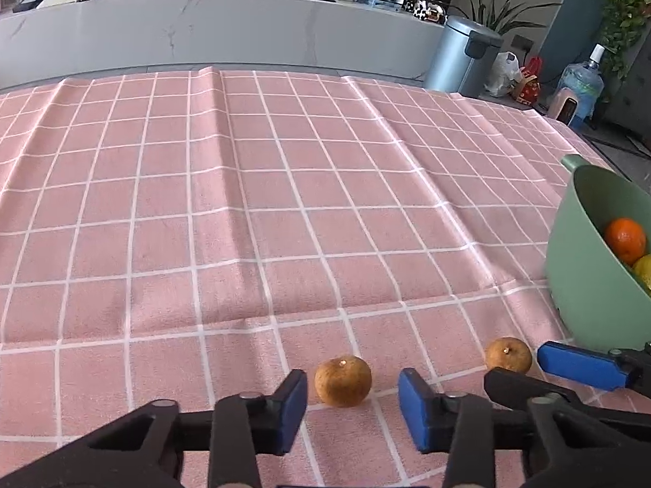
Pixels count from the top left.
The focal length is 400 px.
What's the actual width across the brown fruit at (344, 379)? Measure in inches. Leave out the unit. 1.0
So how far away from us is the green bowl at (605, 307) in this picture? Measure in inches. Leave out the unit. 8.1
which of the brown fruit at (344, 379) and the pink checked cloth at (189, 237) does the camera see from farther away pink checked cloth
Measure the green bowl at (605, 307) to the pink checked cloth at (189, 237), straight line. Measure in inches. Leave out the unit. 10.0
